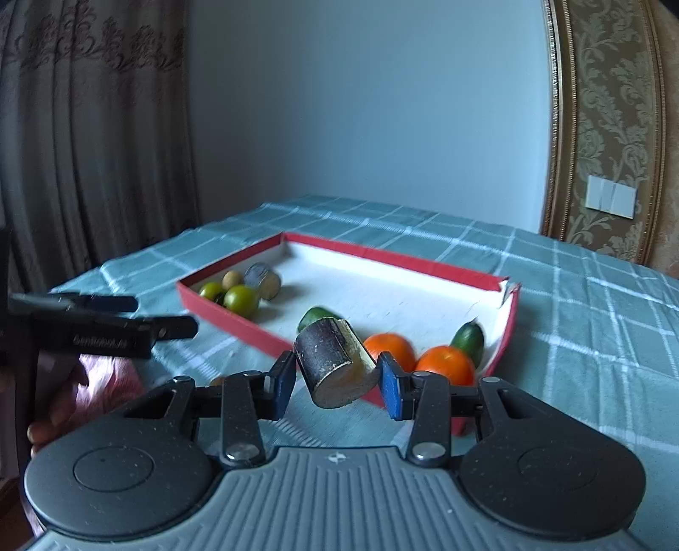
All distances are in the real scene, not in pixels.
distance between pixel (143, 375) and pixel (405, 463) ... 266 mm
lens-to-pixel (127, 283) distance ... 401 mm
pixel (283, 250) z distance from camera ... 462 mm
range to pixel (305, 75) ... 851 mm
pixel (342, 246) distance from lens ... 415 mm
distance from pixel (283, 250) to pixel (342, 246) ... 98 mm
